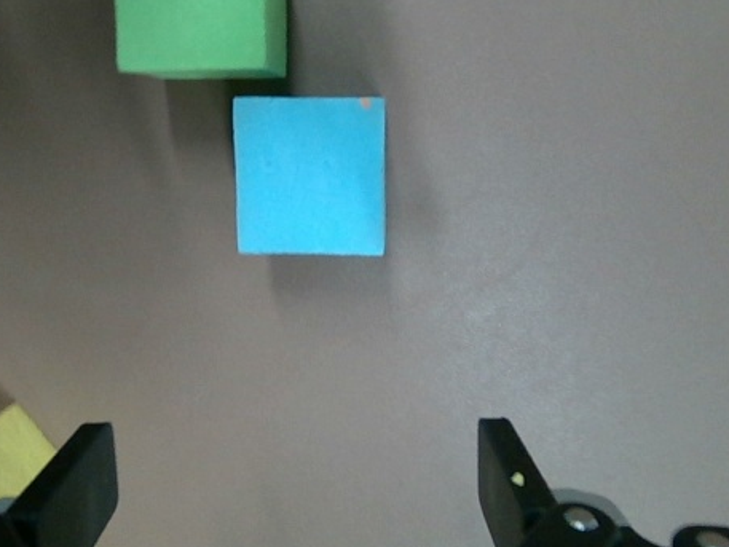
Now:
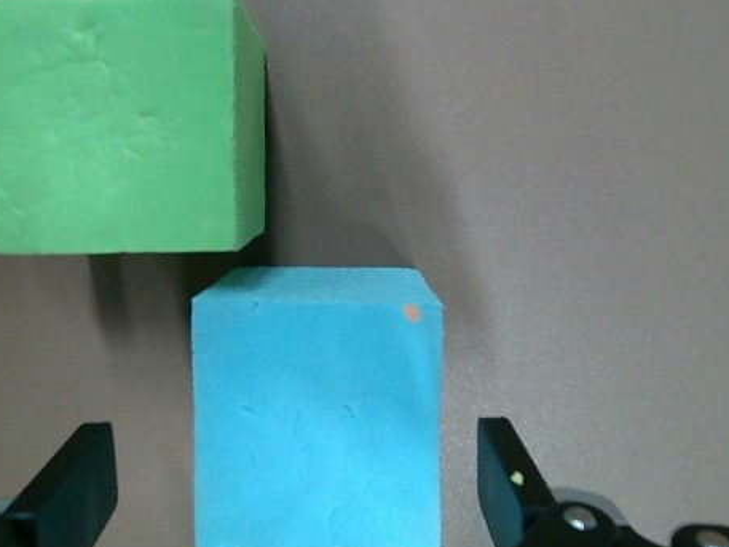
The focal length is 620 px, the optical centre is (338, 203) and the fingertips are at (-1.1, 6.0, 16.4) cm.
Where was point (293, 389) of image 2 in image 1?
[295, 153]
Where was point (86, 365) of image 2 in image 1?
[165, 167]
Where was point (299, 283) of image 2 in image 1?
[303, 99]
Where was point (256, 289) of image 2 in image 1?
[274, 96]
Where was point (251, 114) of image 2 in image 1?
out of view
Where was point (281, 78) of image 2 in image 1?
out of view
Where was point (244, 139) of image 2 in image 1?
[271, 0]
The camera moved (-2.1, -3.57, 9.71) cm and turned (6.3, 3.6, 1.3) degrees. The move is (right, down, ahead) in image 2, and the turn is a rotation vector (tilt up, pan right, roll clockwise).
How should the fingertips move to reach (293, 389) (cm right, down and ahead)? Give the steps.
In image 1: (295, 153)
Lens distortion: small
Without the rotation = (295, 153) rotated by (-6.3, -3.6, -1.3) degrees = (255, 223)
Parallax in y = 223 - 389 = -166 px
Pixels from centre = 223 - 203 = 20 px
Depth = (focal length * move down - pixels from centre * move ahead) / parallax = (620 * (-3.57) - 20 * 9.71) / (-166) = (-2213.4 - 194.2) / (-166) = -2407.6 / (-166) = 14.5 cm
Right of the camera = (x - centre x) * depth / focal length = (293 - 338) * 14.5 / 620 = -1.1 cm
Down from the camera = (y - centre y) * depth / focal length = (389 - 203) * 14.5 / 620 = 4.3 cm
Offset = (right, down, depth) - fingertips = (-1.1, 4.3, 14.5) - (-1.1, 6.0, 16.4) = (0.0, -1.7, -1.9) cm
Would closing now pinch that exact spot? maybe
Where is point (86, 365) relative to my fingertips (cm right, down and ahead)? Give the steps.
In image 1: (165, 167)
Lens distortion: small
Without the rotation = (165, 167) rotated by (-6.3, -3.6, -1.3) degrees = (122, 240)
Parallax in y = 240 - 365 = -125 px
Pixels from centre = 240 - 203 = 37 px
Depth = (focal length * move down - pixels from centre * move ahead) / parallax = (620 * (-3.57) - 37 * 9.71) / (-125) = (-2213.4 - 359.27) / (-125) = -2572.67 / (-125) = 20.6 cm
Right of the camera = (x - centre x) * depth / focal length = (86 - 338) * 20.6 / 620 = -8.4 cm
Down from the camera = (y - centre y) * depth / focal length = (365 - 203) * 20.6 / 620 = 5.4 cm
Offset = (right, down, depth) - fingertips = (-8.4, 5.4, 20.6) - (-1.1, 6.0, 16.4) = (-7.3, -0.6, 4.2) cm
Would closing now pinch that exact spot? no
